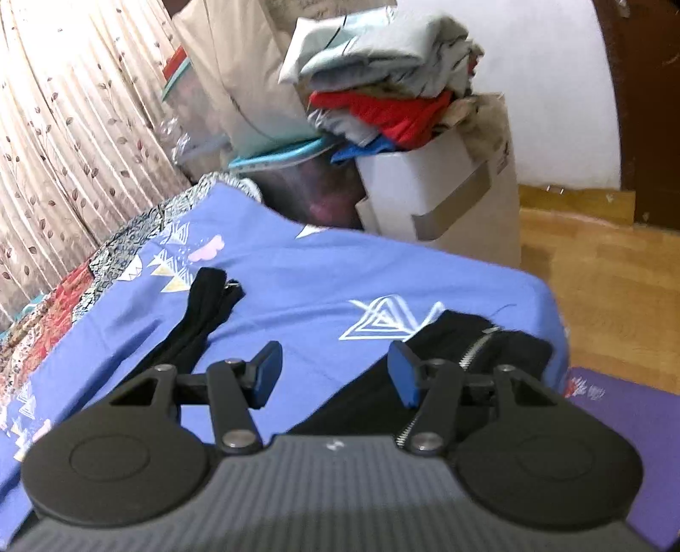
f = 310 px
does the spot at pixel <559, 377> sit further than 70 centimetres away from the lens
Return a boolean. False
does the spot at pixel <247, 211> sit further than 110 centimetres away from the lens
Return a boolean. False
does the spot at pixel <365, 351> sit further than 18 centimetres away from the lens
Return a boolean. True
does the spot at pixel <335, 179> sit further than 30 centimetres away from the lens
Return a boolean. True
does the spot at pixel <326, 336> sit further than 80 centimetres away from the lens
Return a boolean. False
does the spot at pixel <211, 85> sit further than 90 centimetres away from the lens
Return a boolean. False
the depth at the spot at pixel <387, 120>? 38.7 centimetres.
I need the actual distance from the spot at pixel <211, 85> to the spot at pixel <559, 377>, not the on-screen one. 82.8 centimetres.
